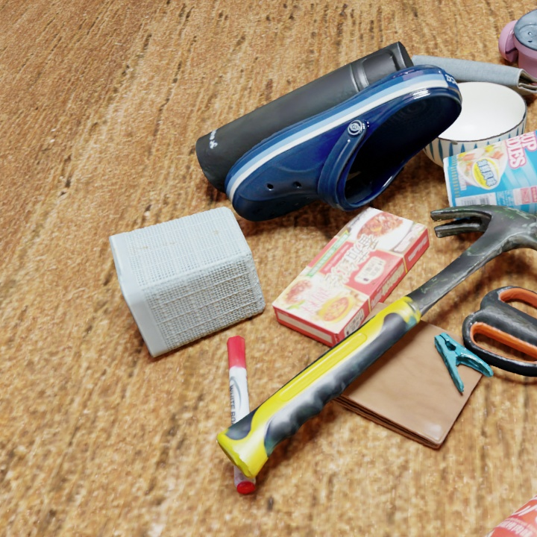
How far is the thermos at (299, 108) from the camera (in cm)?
73.1
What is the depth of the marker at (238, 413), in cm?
55.1
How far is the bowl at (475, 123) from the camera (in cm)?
72.7
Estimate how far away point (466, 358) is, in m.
0.535
